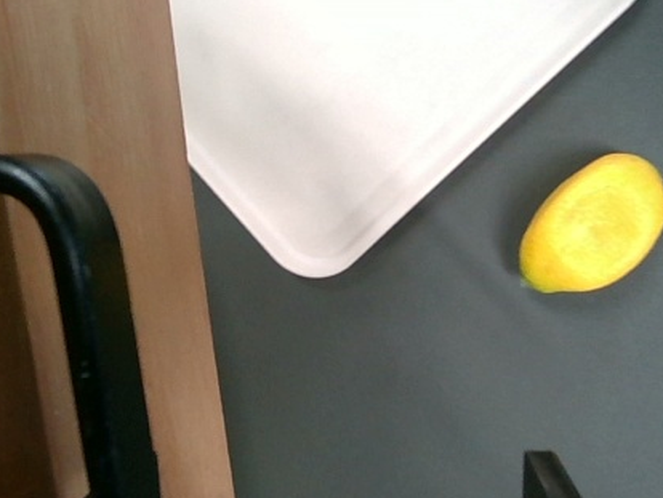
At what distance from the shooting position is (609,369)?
0.349 metres

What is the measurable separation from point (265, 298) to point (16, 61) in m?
0.263

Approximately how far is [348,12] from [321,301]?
175 millimetres

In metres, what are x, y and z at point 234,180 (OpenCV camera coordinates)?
(-0.060, -0.043, 0.390)

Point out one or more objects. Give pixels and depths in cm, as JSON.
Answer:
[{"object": "lemon", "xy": [594, 223], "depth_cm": 30.4}, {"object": "handle", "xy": [96, 348], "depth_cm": 11.2}]

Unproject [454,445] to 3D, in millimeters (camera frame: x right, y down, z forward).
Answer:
(77, 124, 382)

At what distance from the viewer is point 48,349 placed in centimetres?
15.4

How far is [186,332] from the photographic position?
0.677 ft

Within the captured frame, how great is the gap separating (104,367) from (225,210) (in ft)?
0.954

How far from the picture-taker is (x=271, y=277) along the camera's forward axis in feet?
1.303

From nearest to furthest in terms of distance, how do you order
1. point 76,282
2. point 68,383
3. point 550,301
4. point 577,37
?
point 76,282
point 68,383
point 577,37
point 550,301

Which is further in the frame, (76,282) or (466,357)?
(466,357)

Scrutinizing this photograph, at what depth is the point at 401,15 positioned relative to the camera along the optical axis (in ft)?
1.142

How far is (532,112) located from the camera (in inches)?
13.35

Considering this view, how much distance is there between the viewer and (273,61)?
0.372m

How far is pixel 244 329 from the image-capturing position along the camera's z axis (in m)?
0.409

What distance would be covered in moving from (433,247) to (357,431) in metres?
0.131

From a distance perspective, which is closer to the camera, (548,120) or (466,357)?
(548,120)
